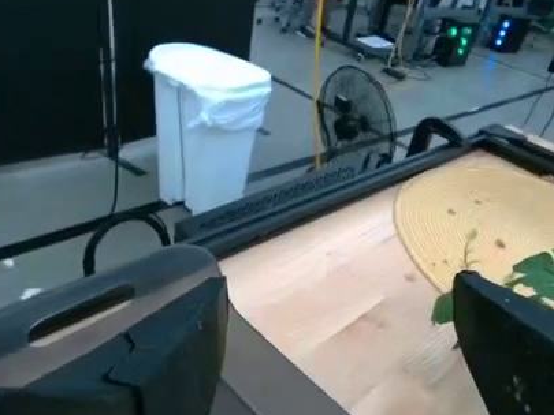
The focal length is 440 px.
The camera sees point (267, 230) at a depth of 408 millimetres.
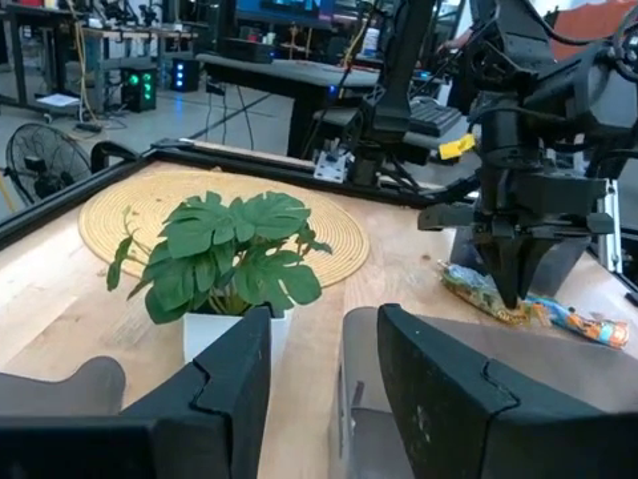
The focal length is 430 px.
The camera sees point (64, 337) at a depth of 317 millimetres.
